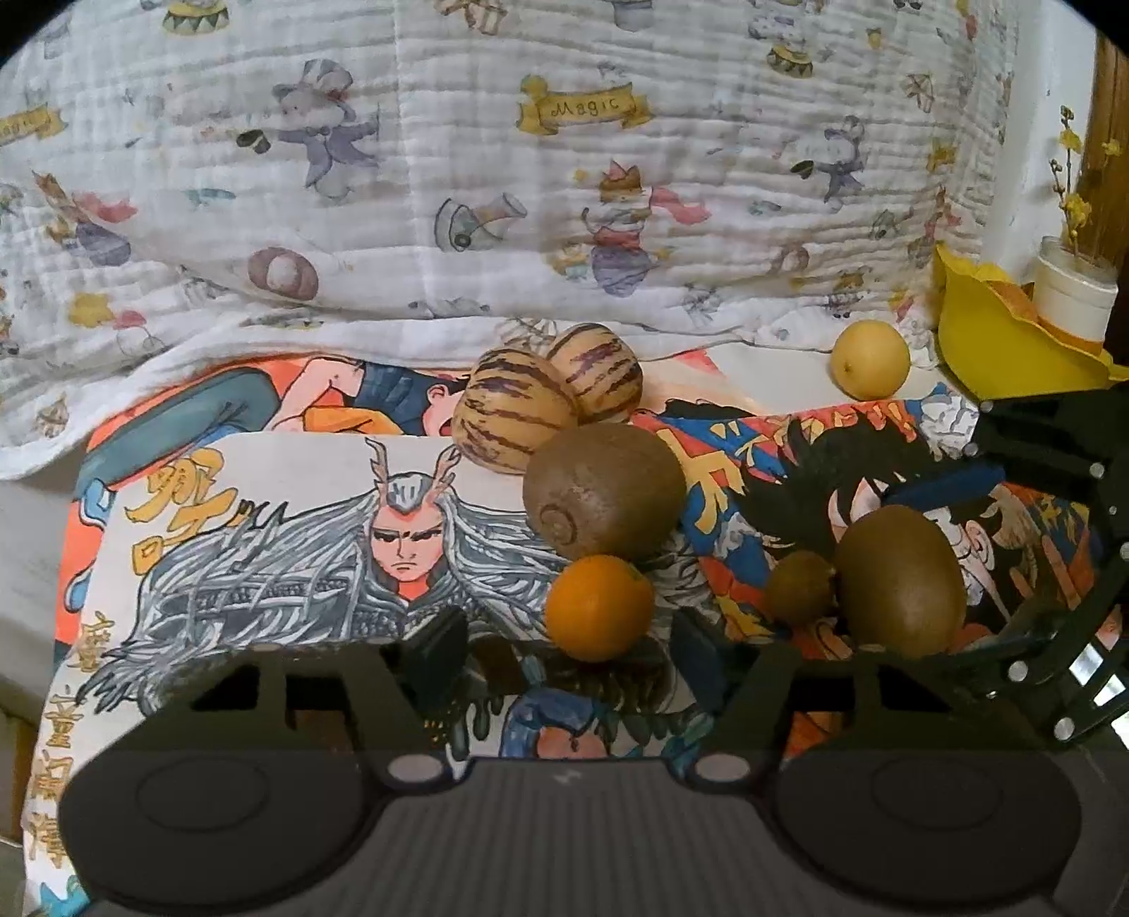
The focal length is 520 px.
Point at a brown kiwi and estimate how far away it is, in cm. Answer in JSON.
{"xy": [605, 488], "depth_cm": 17.4}
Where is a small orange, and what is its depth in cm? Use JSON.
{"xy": [601, 603], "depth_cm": 15.1}
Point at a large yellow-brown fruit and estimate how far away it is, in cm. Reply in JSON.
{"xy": [515, 403], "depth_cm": 19.5}
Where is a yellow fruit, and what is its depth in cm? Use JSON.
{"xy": [872, 355], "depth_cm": 28.9}
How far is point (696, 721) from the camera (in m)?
0.153
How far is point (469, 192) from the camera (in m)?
0.222
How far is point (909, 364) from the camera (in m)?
0.294
